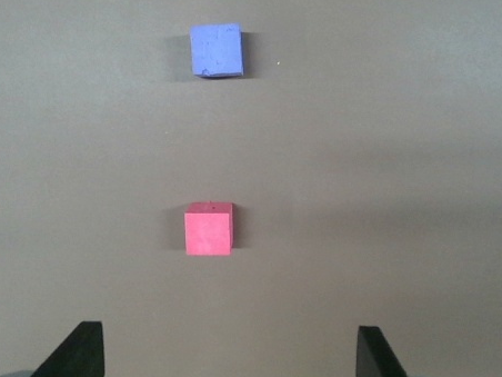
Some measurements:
(1) Along the gripper's pointing direction, would the purple-blue cube located at [217, 50] lie beyond a 0.19 m advance? Format: JSON
Solution: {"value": true}
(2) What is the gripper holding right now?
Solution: Nothing.
(3) Please give the horizontal and the vertical move that line up the jaws with the purple-blue cube located at [217, 50]. Report lengths in metres. Format: JSON Count right and up as positive.
Solution: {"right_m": -0.041, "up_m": 0.198}
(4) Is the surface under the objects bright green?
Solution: No, it's greyish-brown.
(5) Test item: indicate whether the pinkish-red cube located at [208, 228] is located left or right of the gripper. Format: JSON
Solution: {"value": "left"}
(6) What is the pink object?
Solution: It is a small cube-shaped block.
